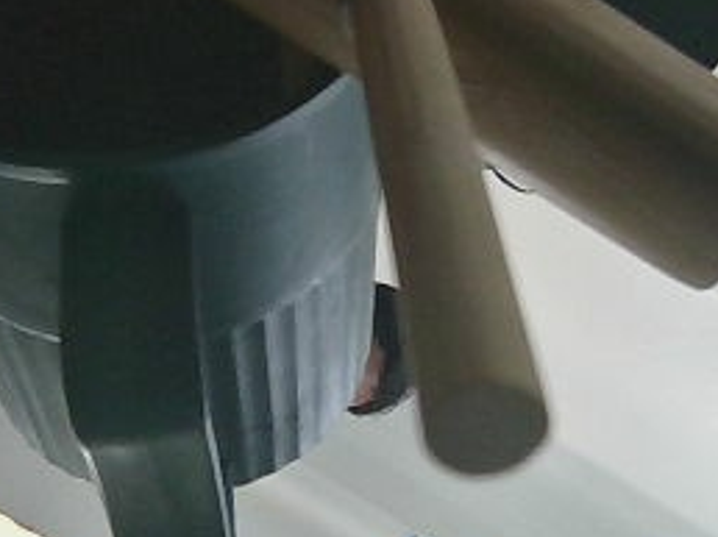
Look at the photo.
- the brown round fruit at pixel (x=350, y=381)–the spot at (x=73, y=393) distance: not visible
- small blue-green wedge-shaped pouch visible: no
